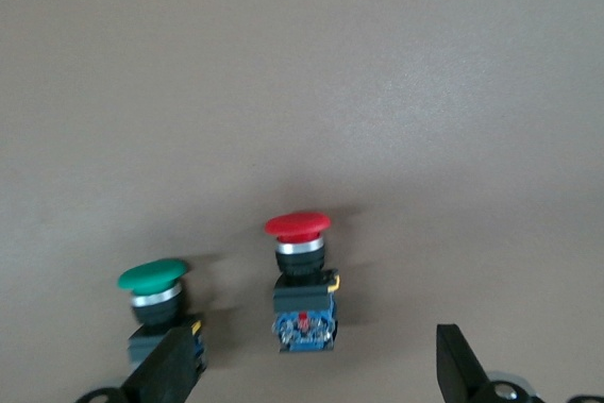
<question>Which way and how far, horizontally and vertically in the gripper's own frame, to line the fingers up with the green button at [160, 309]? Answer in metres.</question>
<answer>0.100 to the left; 0.027 down</answer>
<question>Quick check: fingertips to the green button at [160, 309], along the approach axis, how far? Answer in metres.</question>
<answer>0.083</answer>
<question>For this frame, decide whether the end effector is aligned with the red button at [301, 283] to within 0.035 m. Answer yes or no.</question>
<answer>yes</answer>
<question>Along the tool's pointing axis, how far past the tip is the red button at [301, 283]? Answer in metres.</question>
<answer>0.079</answer>
